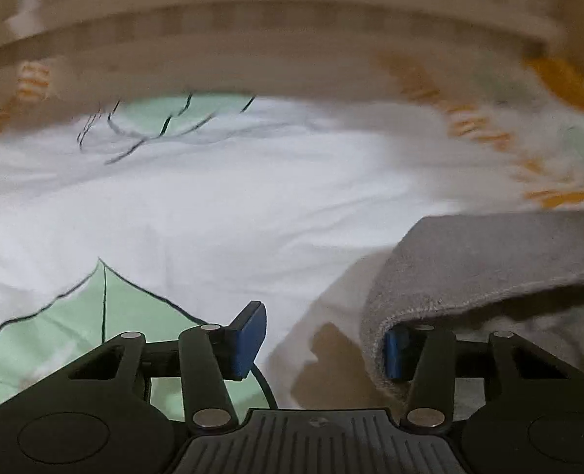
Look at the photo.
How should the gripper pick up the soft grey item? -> Pinch a fold gently, then lift slowly.
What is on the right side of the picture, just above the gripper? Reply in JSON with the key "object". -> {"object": "grey folded fabric"}
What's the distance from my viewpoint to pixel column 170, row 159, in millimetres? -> 326 mm
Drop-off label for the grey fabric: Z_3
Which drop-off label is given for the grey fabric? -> Z_3
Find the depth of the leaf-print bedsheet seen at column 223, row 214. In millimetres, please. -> 278 mm
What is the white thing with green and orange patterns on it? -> It is a printed cloth that looks like a bedsheet.
